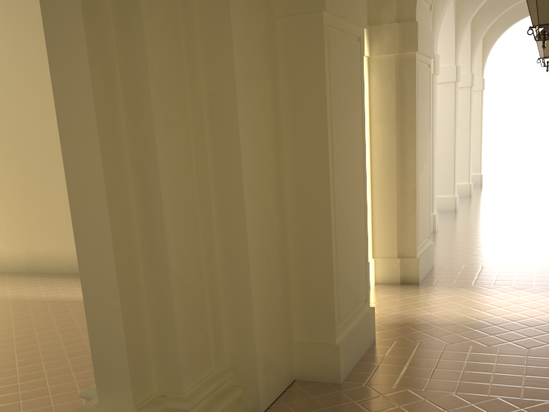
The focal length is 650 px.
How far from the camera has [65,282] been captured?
12.6 meters

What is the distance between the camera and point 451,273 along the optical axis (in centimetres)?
1130

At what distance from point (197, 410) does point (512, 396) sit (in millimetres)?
2970

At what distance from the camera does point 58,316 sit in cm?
1004

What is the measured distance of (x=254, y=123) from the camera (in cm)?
589

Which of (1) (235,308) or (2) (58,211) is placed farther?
(2) (58,211)

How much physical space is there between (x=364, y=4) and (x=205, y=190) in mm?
3075

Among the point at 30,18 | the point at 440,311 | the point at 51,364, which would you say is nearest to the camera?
the point at 51,364

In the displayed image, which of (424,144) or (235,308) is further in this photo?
(424,144)

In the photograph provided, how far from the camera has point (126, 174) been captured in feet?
16.7

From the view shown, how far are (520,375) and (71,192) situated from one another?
4.67 m

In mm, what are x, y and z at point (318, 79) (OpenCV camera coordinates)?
(408, -1152, 6324)

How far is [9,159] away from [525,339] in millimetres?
10670

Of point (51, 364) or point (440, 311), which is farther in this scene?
point (440, 311)

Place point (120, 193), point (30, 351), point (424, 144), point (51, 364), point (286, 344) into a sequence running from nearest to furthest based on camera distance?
1. point (120, 193)
2. point (286, 344)
3. point (51, 364)
4. point (30, 351)
5. point (424, 144)

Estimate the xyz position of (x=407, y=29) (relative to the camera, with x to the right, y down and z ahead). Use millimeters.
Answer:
(1980, -2591, 10350)

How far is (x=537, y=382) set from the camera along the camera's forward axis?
20.6 ft

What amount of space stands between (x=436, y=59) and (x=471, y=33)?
7805 millimetres

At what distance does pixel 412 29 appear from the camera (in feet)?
33.9

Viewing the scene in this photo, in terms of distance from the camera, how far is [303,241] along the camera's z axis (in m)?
6.57

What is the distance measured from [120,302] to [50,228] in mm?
9237

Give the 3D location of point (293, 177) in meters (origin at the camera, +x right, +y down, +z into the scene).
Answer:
(0.18, -0.27, 6.53)

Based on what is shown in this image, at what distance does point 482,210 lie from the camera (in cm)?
1910
